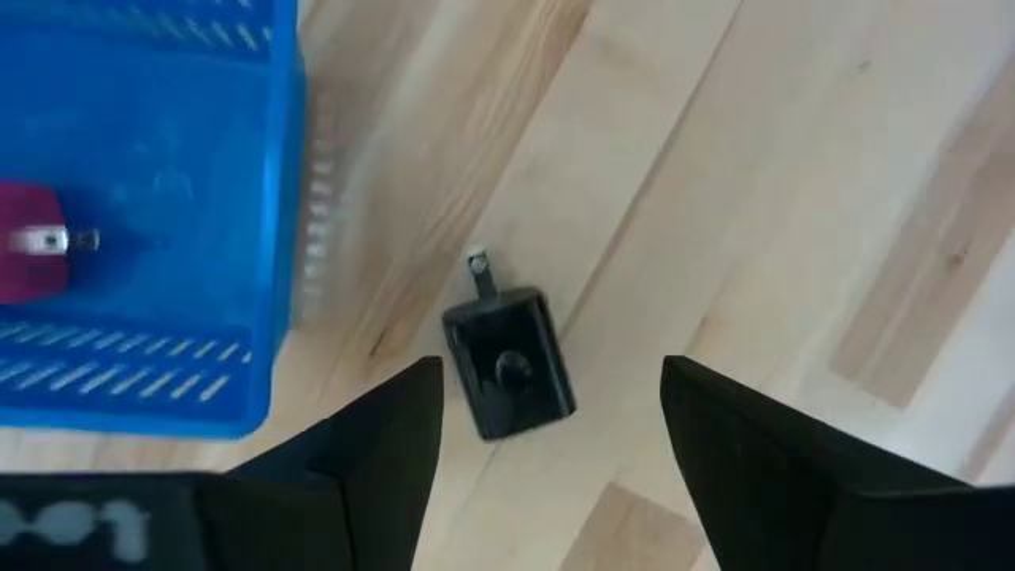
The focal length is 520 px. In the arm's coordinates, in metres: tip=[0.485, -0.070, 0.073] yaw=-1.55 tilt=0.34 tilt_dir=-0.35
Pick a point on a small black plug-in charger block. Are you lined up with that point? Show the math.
Small black plug-in charger block: pixel (508, 365)
Spot straight below the gripper: (529, 352)
Offset right in the picture ≈ -0.006 m
Offset up in the picture ≈ -0.004 m
Picture right, in the arm's axes = (cos(yaw), sin(yaw)) = (cos(-1.55), sin(-1.55)) = (0.021, -1.000)
Picture up, in the arm's axes = (-sin(yaw), cos(yaw)) = (1.000, 0.021)
Move = offset right * picture right + offset up * picture up = -0.006 * (0.021, -1.000) + (-0.004) * (1.000, 0.021) = (-0.004, 0.006) m
Goal = tip + move = (0.485, -0.070) + (-0.004, 0.006) = (0.481, -0.064) m
Length of the move = sqrt((-0.004)^2 + 0.006^2) = 0.007 m
Lined up (within 0.02 m)? 0.007 < 0.02, so yes
